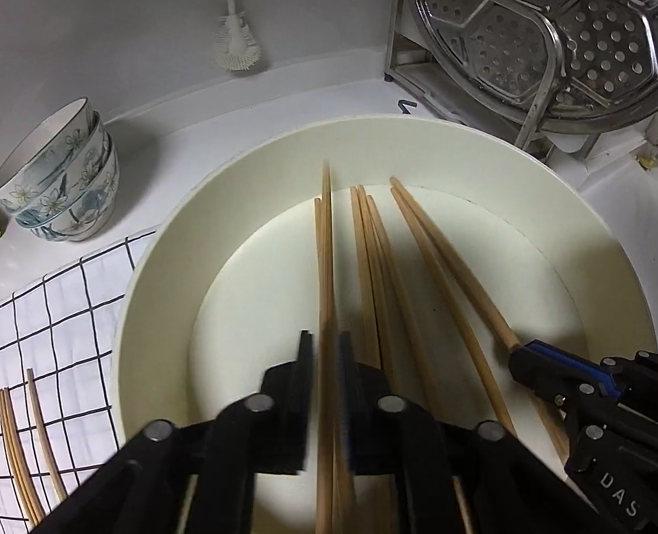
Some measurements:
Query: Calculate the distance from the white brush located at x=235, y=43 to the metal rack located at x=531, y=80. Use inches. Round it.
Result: Roughly 11 inches in a straight line.
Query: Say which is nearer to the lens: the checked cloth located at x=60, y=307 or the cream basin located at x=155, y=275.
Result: I'd say the cream basin.
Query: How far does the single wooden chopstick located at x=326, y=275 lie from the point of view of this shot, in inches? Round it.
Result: Maybe 8 inches.
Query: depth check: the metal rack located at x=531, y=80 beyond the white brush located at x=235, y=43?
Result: no
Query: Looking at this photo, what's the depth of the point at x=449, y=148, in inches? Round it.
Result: The point at x=449, y=148 sits about 8 inches away.
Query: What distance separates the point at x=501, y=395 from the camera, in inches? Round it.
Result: 6 inches.
